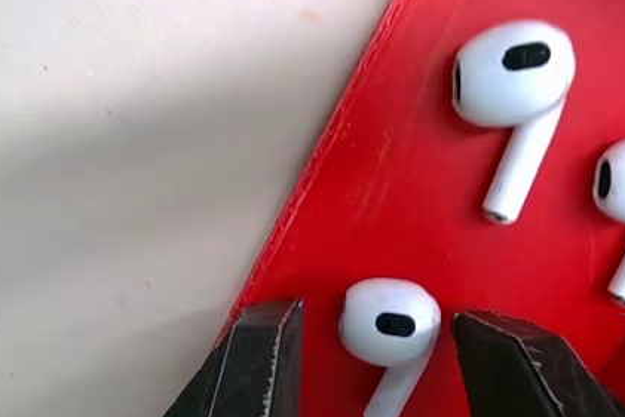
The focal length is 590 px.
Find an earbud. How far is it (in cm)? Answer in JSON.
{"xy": [512, 74], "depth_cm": 8.5}
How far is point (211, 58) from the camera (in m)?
0.096
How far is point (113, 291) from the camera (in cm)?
10.8
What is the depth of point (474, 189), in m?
0.102
